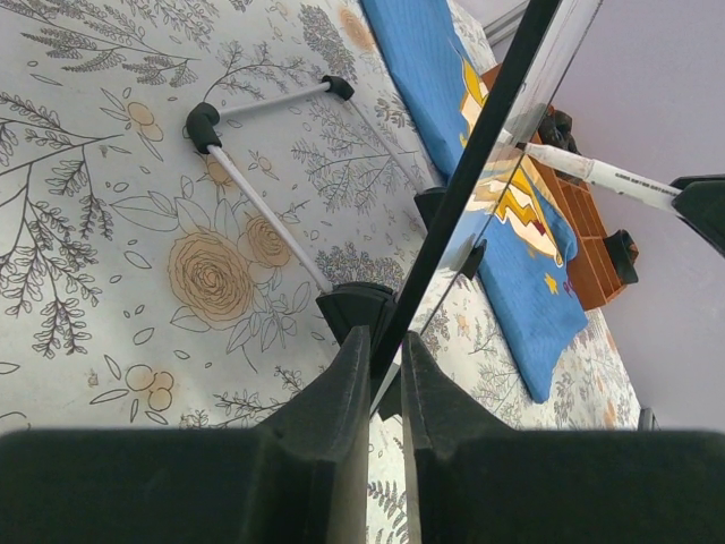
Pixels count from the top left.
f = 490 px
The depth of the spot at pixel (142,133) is 20.2 centimeters.
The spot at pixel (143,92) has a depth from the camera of 21.0 centimeters.
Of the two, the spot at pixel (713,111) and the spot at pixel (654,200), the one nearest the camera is the spot at pixel (654,200).
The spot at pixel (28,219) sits 15.8 centimeters from the camera.
